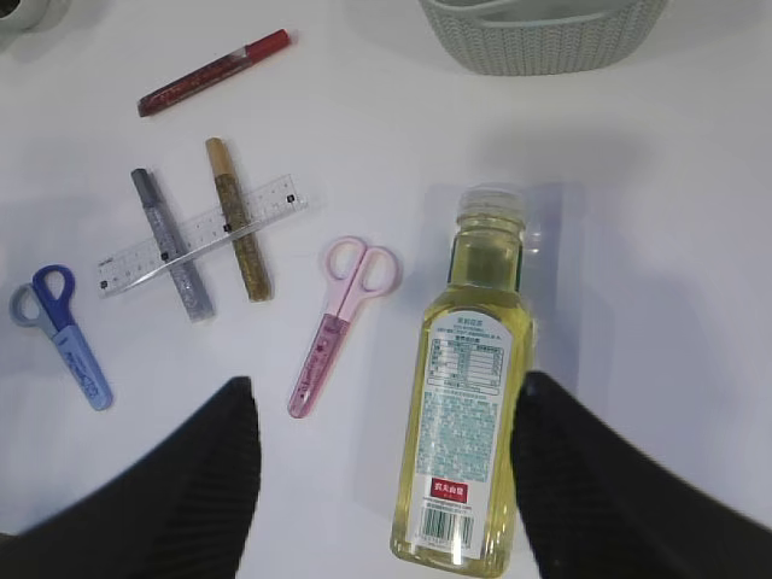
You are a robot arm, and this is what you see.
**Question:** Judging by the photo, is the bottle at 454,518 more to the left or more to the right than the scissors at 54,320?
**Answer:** Right.

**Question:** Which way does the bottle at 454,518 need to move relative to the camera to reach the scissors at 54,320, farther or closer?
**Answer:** Farther.

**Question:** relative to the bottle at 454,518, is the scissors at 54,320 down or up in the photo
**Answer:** Up.

